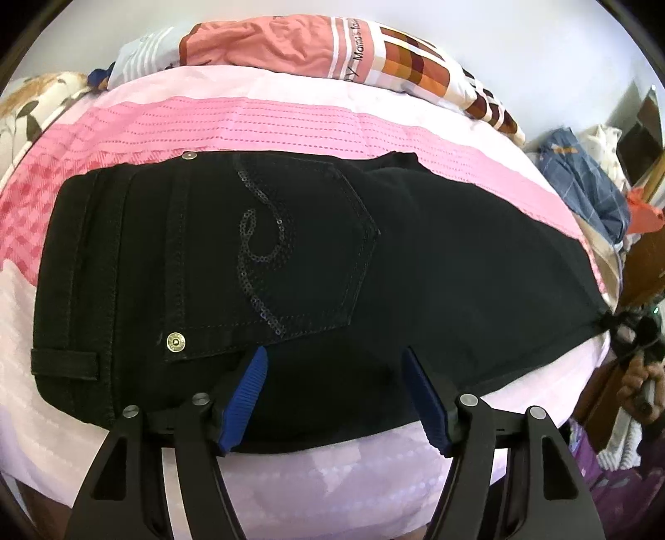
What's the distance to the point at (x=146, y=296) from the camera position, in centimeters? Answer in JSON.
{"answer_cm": 10.2}
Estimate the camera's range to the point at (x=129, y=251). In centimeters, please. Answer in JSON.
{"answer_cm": 10.2}
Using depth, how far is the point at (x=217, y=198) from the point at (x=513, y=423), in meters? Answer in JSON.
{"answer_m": 0.176}
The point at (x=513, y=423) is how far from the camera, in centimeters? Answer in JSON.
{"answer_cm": 6.1}
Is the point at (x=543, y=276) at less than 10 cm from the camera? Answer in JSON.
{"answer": false}
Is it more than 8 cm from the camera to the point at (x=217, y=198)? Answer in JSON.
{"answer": true}
